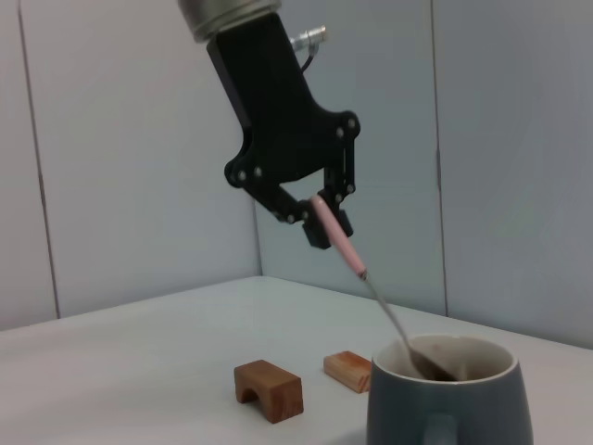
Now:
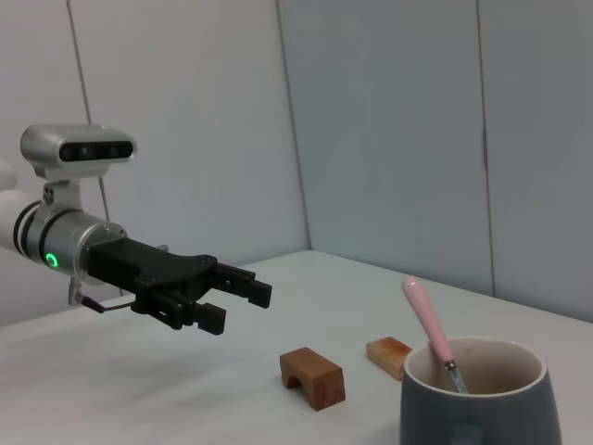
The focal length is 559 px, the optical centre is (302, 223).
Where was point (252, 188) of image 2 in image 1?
[203, 210]
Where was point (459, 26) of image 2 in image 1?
[415, 50]
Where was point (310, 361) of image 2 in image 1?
[267, 371]
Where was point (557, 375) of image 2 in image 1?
hidden
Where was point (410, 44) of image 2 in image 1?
[366, 67]
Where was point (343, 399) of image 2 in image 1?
[301, 411]
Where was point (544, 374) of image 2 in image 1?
[515, 364]
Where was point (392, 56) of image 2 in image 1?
[349, 79]
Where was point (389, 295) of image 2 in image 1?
[344, 315]
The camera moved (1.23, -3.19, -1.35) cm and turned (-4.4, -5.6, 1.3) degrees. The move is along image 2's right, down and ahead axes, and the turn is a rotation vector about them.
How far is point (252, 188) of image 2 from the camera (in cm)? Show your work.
Same point in image 1: (203, 210)
Lens distortion: small
With the camera's turn undone = (203, 210) rotated by (4.4, 5.6, -1.3) degrees = (258, 169)
Disparity in y = 169 - 188 = -19 px
Pixels from centre = 169 - 223 = -54 px
Depth = (focal length * move down - pixels from centre * move ahead) / disparity = (559 * (-3.19) - (-54) * (-1.35)) / (-19) = (-1783.21 - 72.9) / (-19) = -1856.11 / (-19) = 97.7 cm
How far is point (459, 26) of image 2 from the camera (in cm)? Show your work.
Same point in image 1: (415, 50)
Lens distortion: small
With the camera's turn undone = (415, 50) rotated by (4.4, 5.6, -1.3) degrees = (473, -7)
Disparity in y = -7 - 26 = -33 px
Pixels from centre = -7 - 223 = -230 px
Depth = (focal length * move down - pixels from centre * move ahead) / disparity = (559 * (-3.19) - (-230) * (-1.35)) / (-33) = (-1783.21 - 310.5) / (-33) = -2093.71 / (-33) = 63.4 cm
